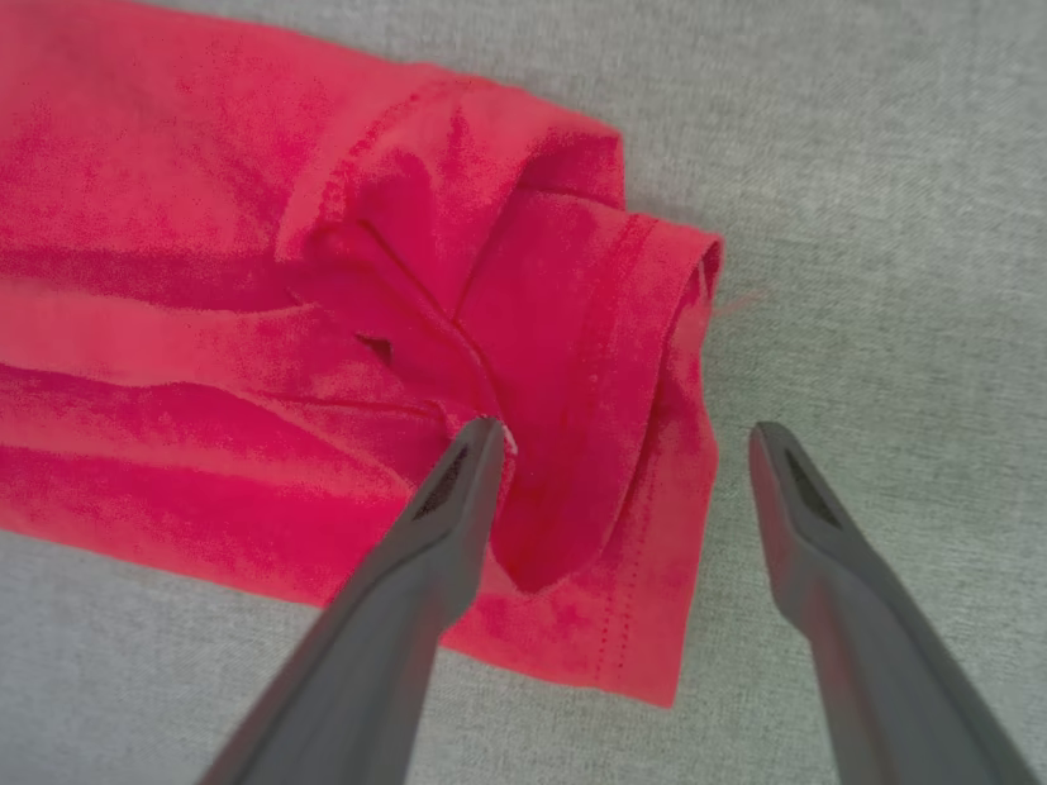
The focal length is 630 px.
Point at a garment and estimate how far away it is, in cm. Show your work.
Location: (215, 248)
Edges: (186, 573), (319, 40)
Apparent size = √((319 − 186)² + (573 − 40)²) = 549 px
Actual size ≈ 12.2 cm
Depth = focal length × actual size / apparent size = 630 × 12.2 / 549 = 14.0 cm
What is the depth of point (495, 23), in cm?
14.0
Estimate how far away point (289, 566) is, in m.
0.139
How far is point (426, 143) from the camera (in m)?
0.113
